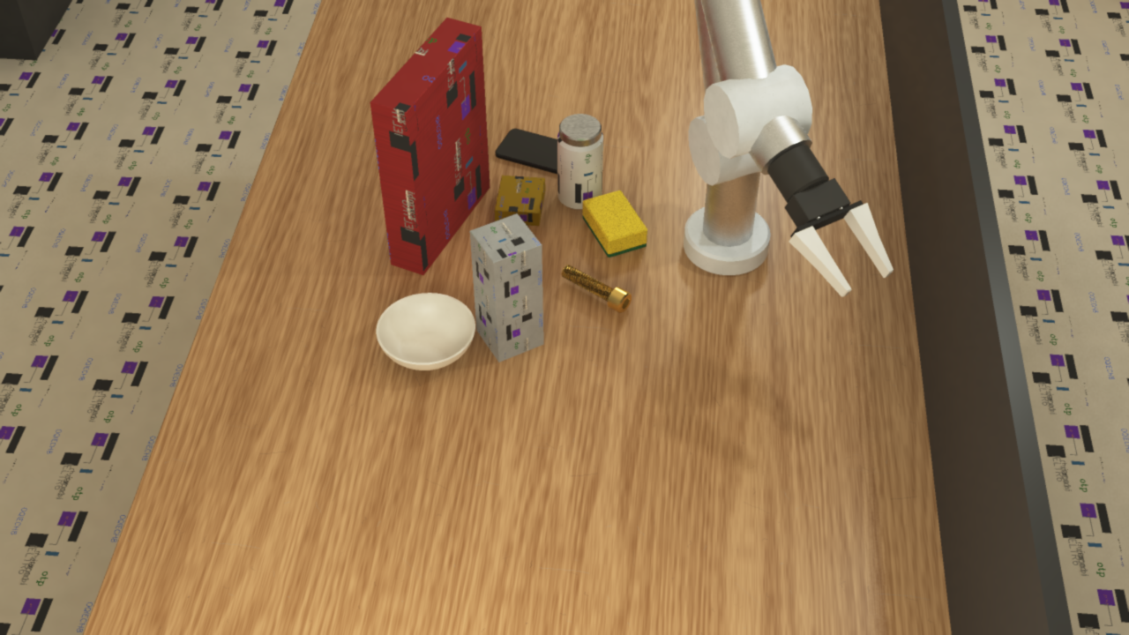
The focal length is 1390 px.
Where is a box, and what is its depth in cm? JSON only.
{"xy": [520, 198], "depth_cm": 203.0}
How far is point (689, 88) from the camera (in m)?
2.256
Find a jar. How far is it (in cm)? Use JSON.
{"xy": [579, 160], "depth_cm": 197.8}
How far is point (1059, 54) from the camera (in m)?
3.606
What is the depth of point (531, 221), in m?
2.023
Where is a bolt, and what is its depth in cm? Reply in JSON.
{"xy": [599, 288], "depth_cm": 190.7}
